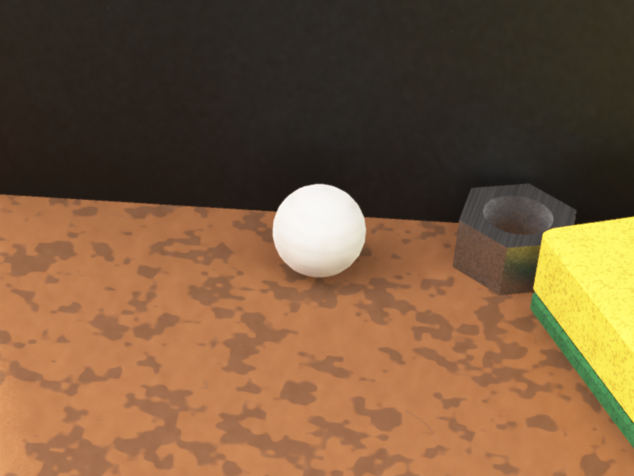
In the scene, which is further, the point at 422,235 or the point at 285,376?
the point at 422,235

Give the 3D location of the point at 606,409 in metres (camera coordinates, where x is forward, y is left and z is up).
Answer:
(0.613, -0.079, -0.047)

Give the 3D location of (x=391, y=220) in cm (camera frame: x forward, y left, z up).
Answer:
(68.5, -2.3, 0.5)

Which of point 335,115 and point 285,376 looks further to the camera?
point 335,115

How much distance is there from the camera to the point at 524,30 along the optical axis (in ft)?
2.13

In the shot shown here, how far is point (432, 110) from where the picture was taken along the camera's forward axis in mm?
664

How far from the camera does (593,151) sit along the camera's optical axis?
2.210 feet

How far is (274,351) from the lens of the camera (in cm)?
62.5

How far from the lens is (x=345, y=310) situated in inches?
25.34

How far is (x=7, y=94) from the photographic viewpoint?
2.159 feet

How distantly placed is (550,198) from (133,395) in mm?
148

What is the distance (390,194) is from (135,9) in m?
0.10

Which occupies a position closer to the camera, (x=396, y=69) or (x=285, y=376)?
(x=285, y=376)

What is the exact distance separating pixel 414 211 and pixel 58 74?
0.12m

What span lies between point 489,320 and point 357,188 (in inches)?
2.50

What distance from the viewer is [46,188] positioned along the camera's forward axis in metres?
0.68

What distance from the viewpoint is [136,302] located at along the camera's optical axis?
0.64m
